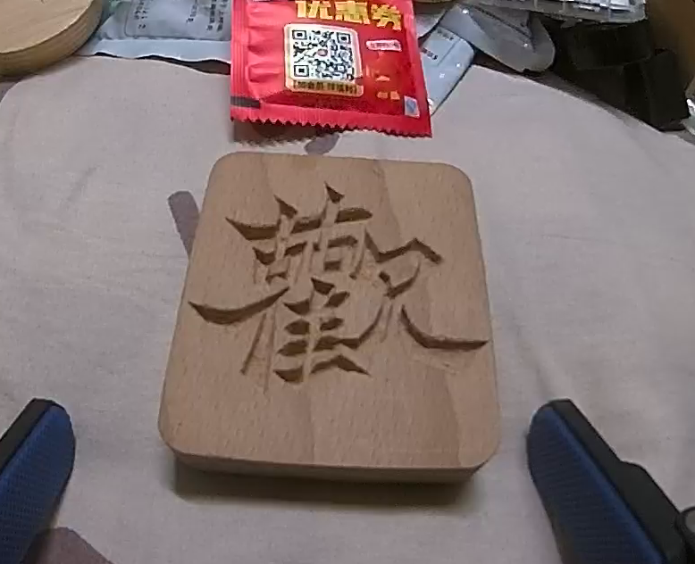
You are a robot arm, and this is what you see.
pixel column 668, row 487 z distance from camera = 10.2 centimeters
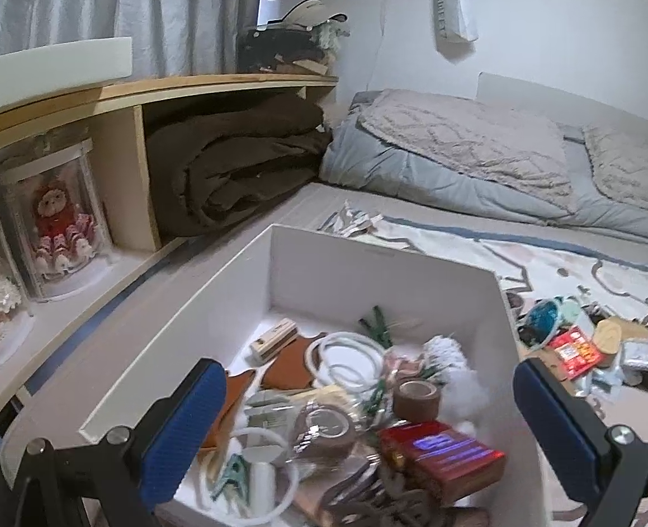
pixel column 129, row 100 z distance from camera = 40.3 centimeters
